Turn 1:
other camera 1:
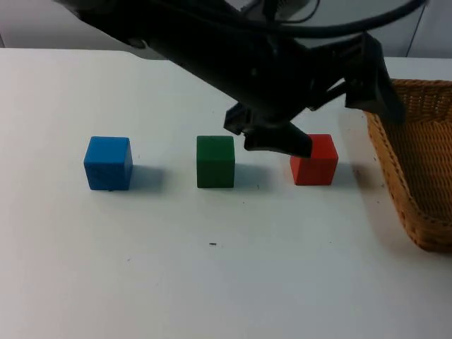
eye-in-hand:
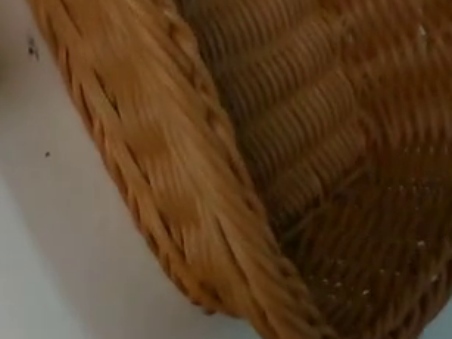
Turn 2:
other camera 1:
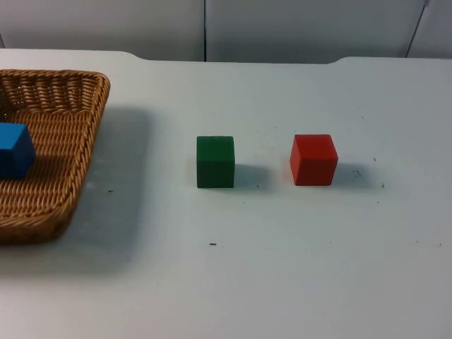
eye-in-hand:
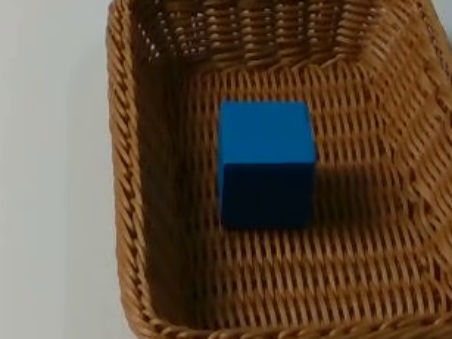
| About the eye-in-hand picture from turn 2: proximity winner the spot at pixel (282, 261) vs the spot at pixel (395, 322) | spot at pixel (395, 322) |
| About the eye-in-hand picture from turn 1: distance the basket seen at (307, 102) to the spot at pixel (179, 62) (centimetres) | 14.5 |
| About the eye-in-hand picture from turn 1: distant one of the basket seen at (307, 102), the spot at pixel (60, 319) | basket seen at (307, 102) |
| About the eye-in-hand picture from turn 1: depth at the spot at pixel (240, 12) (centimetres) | 36.4 |
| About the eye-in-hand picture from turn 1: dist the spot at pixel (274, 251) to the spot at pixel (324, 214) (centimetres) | 11.5 |
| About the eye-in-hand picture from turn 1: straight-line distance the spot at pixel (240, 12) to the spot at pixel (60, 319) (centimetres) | 15.2 |
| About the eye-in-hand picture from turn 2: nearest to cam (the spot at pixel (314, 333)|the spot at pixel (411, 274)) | spot at pixel (314, 333) |
